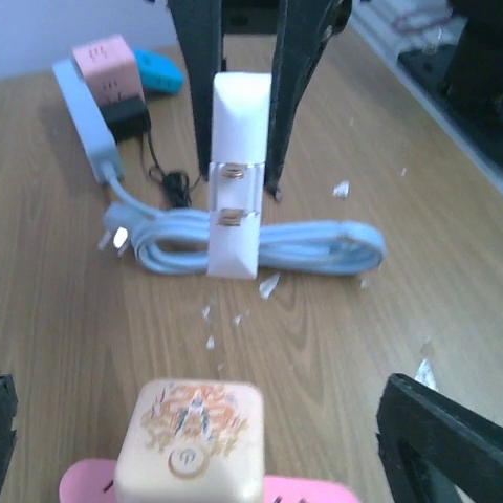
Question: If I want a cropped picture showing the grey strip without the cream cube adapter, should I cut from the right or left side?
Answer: right

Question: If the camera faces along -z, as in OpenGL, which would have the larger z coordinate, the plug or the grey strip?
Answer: the plug

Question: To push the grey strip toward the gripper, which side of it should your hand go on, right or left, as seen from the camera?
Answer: left

